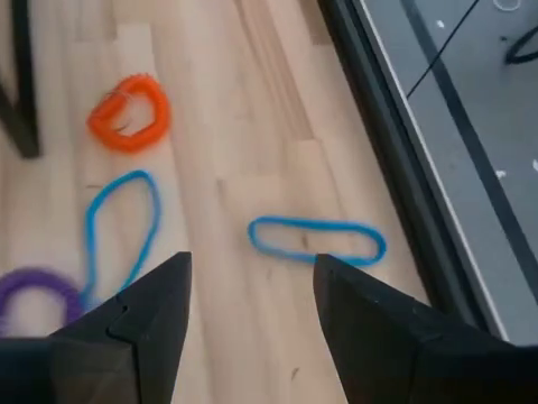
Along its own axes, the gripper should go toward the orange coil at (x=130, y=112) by 6.9 centimeters to the left and 3.0 centimeters up.
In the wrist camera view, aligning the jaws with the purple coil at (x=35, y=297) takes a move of 10.5 centimeters to the left and 5.1 centimeters down.
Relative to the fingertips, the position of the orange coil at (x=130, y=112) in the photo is higher.
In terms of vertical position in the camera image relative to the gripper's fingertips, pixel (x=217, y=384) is further down.
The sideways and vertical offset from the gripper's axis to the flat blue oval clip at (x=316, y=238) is 4.2 centimeters to the right and 3.8 centimeters down.
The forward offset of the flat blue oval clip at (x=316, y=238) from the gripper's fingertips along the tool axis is 9.6 centimeters.
